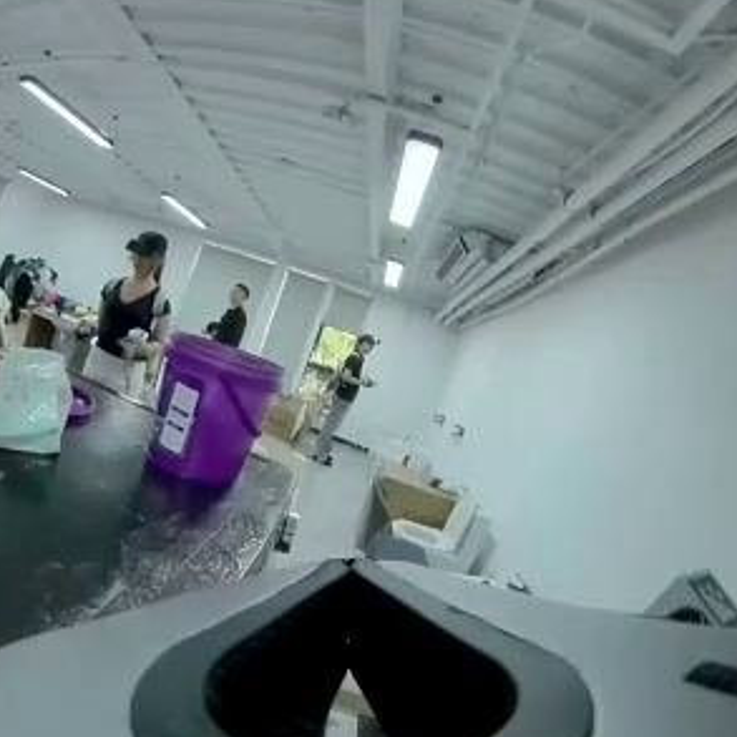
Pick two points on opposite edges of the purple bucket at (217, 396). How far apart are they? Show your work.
True span ≈ 12.7 cm
Edges: (160, 398), (258, 430)
Span in the image = √((258 − 160)² + (430 − 398)²) = 103 px
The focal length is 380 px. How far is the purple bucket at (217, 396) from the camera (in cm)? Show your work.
Distance from the camera = focal length × true span ÷ span in the image = 380 × 12.7 ÷ 103 = 46.9 cm
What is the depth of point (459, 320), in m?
4.628
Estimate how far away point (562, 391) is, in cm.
225.2
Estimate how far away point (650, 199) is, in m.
1.478
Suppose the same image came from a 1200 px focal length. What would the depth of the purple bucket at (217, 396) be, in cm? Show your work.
Distance from the camera = focal length × true span ÷ span in the image = 1200 × 12.7 ÷ 103 = 148.0 cm
